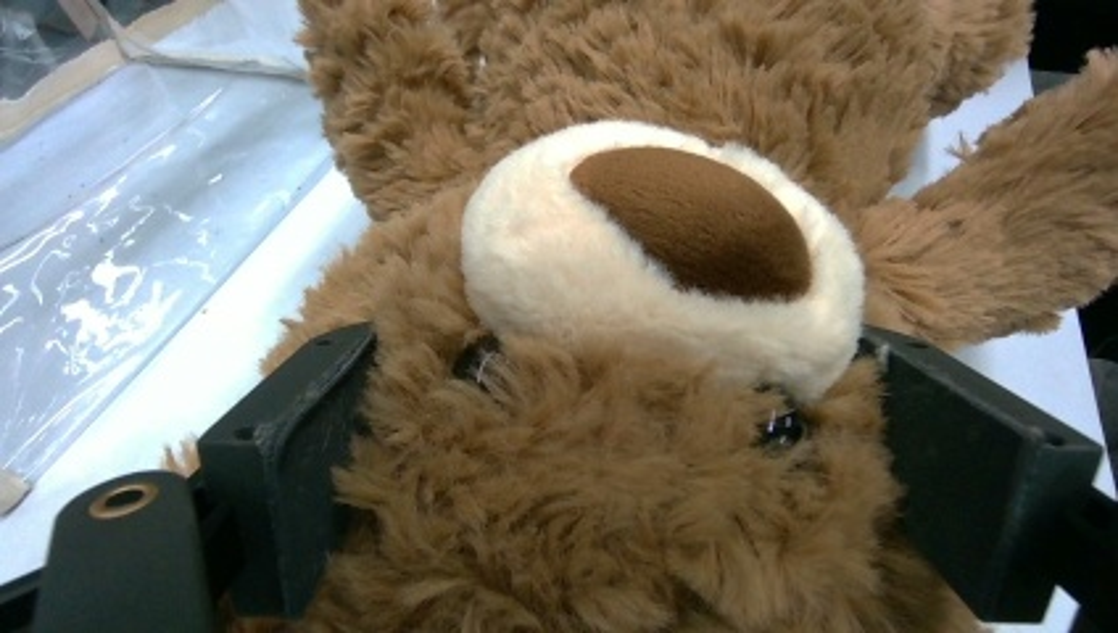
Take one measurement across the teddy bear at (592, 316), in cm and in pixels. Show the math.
Real span ~ 14.6 cm
Edge pixels: (301, 316), (1056, 316)
Span in the image = 1056 - 301 = 755 px
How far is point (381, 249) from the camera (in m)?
0.100
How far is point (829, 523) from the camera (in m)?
0.073
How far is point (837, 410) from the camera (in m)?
0.080
